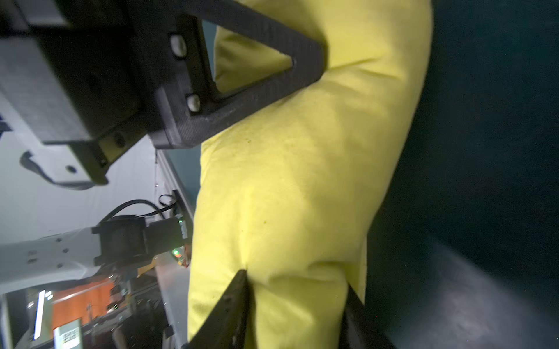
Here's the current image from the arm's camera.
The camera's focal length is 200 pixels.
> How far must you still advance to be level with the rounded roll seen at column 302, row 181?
Approx. 1.0 centimeters.
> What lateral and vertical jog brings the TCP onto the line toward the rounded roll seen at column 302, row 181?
Right 0.8 centimeters, up 4.8 centimeters.
